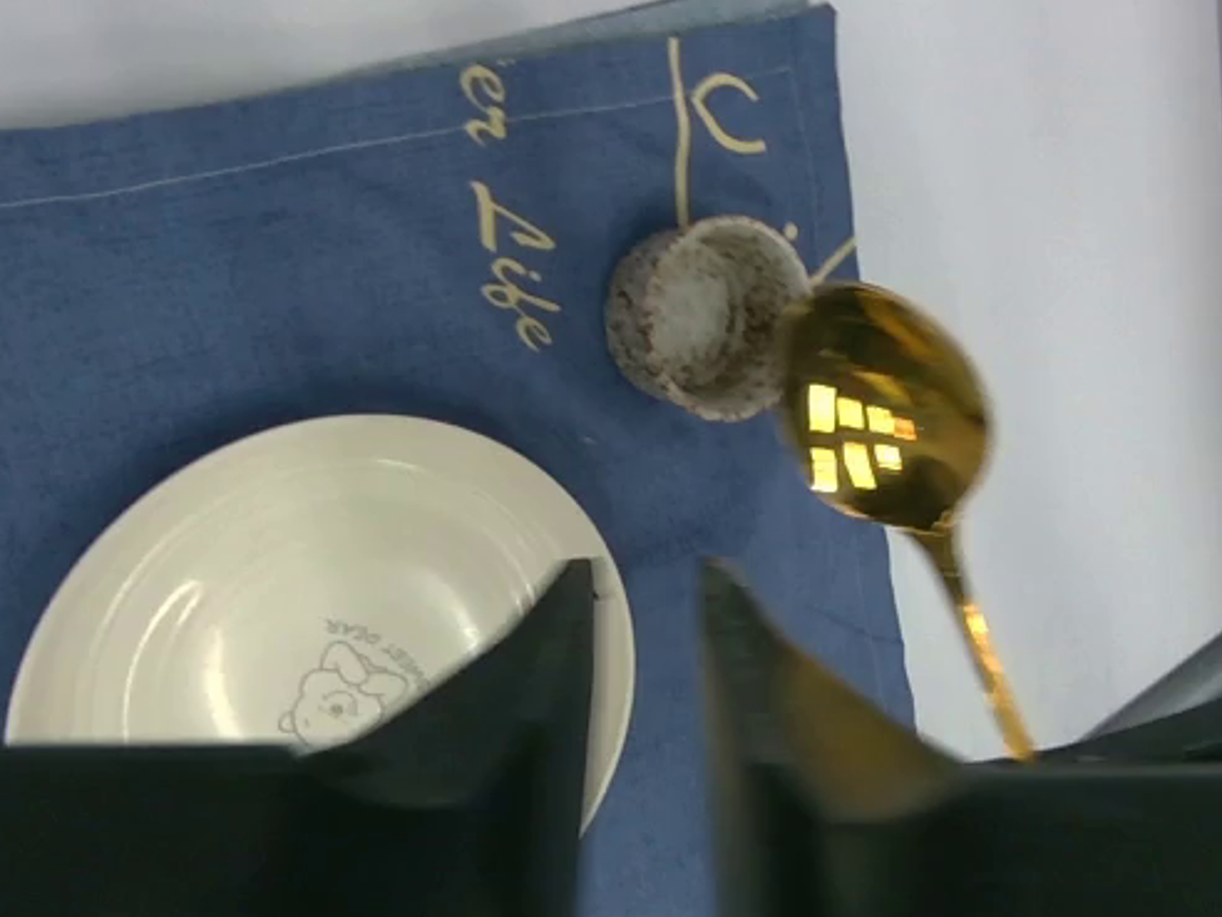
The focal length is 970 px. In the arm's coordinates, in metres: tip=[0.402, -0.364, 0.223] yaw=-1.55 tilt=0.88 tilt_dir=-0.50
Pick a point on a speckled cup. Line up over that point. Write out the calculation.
Speckled cup: pixel (701, 294)
Spot straight below the gripper: (352, 452)
Offset right in the image ~ 0.139 m
Offset up in the image ~ 0.050 m
Image right, in the arm's axes = (cos(yaw), sin(yaw)) = (cos(-1.55), sin(-1.55)) = (0.021, -1.000)
Image up, in the arm's axes = (-sin(yaw), cos(yaw)) = (1.000, 0.021)
Move = offset right * image right + offset up * image up = 0.139 * (0.021, -1.000) + 0.050 * (1.000, 0.021) = (0.053, -0.138) m
Target = tip + move = (0.402, -0.364) + (0.053, -0.138) = (0.455, -0.502) m
Distance to move = sqrt(0.053**2 + (-0.138)**2) = 0.148 m
Lined up before moving (within 0.02 m)? 0.148 >= 0.02, so no
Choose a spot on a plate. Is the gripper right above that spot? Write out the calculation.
Plate: pixel (319, 567)
Spot straight below the gripper: (352, 452)
Offset right in the image ~ -0.009 m
Offset up in the image ~ -0.040 m
Image right, in the arm's axes = (cos(yaw), sin(yaw)) = (cos(-1.55), sin(-1.55)) = (0.021, -1.000)
Image up, in the arm's axes = (-sin(yaw), cos(yaw)) = (1.000, 0.021)
Move = offset right * image right + offset up * image up = -0.009 * (0.021, -1.000) + (-0.040) * (1.000, 0.021) = (-0.040, 0.008) m
Target = tip + move = (0.402, -0.364) + (-0.040, 0.008) = (0.362, -0.356) m
Distance to move = sqrt((-0.040)**2 + 0.008**2) = 0.041 m
Lined up (within 0.02 m)? 0.041 >= 0.02, so no
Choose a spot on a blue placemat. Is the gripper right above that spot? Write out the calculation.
Blue placemat: pixel (75, 306)
Spot straight below the gripper: (352, 452)
Offset right in the image ~ -0.073 m
Offset up in the image ~ 0.046 m
Image right, in the arm's axes = (cos(yaw), sin(yaw)) = (cos(-1.55), sin(-1.55)) = (0.021, -1.000)
Image up, in the arm's axes = (-sin(yaw), cos(yaw)) = (1.000, 0.021)
Move = offset right * image right + offset up * image up = -0.073 * (0.021, -1.000) + 0.046 * (1.000, 0.021) = (0.044, 0.074) m
Target = tip + move = (0.402, -0.364) + (0.044, 0.074) = (0.446, -0.290) m
Distance to move = sqrt(0.044**2 + 0.074**2) = 0.086 m
Lined up (within 0.02 m)? 0.086 >= 0.02, so no
